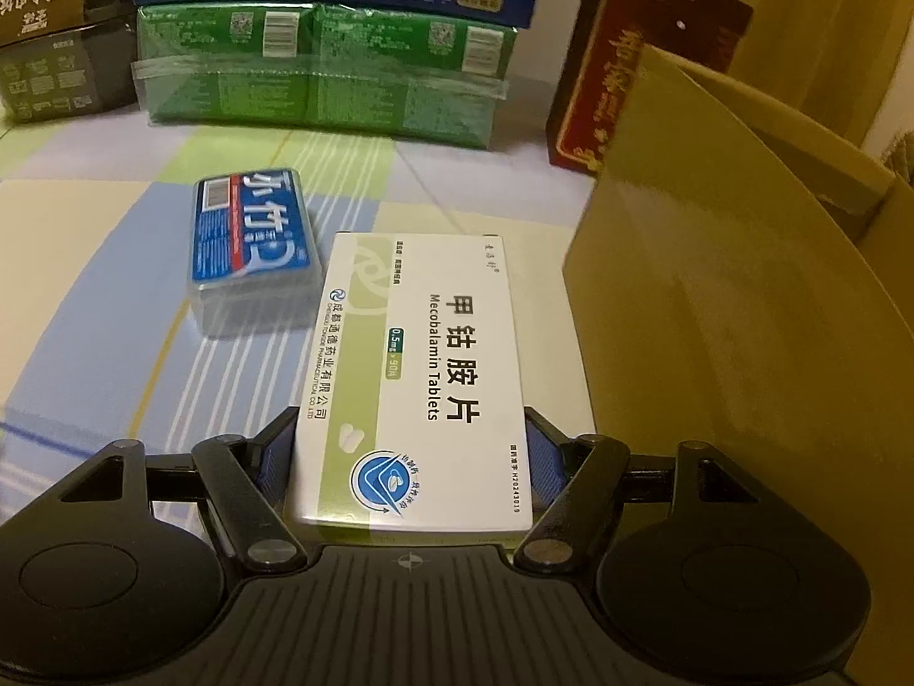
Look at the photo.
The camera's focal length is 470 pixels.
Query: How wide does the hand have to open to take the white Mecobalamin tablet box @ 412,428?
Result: ~6.3 centimeters.
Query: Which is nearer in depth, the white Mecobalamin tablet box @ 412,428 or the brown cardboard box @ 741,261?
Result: The brown cardboard box.
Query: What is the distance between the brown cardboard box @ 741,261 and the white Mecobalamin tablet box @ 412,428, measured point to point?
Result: ~9.8 centimeters.
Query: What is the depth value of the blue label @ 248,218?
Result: ~19.5 centimeters.
